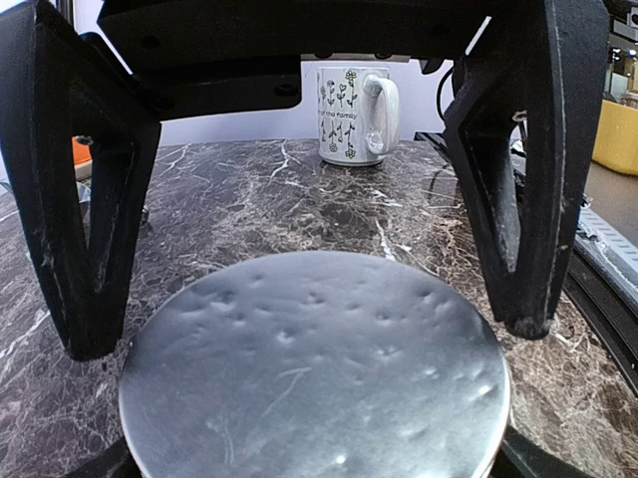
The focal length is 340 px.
What's the camera depth reading for the lid at pixel [314, 369]? Reply in plain English.
Close to 6.3 centimeters.
What's the camera depth reading for the flower-printed mug at pixel [354, 114]? Reply in plain English.
Close to 36.5 centimeters.
What's the camera depth reading for the surface at [211, 17]? Reply in plain English.
Close to 6.8 centimeters.
What's the camera depth reading for the surface at [349, 183]? Reply in plain English.
Close to 35.4 centimeters.
What's the camera depth reading for the surface at [269, 349]? Reply in plain English.
Close to 6.8 centimeters.
What's the camera depth reading for the surface at [441, 23]? Reply in plain English.
Close to 6.9 centimeters.
How far is the surface at [578, 363] from where the picture was taken? Reply in plain English.
I'd estimate 12.8 centimeters.
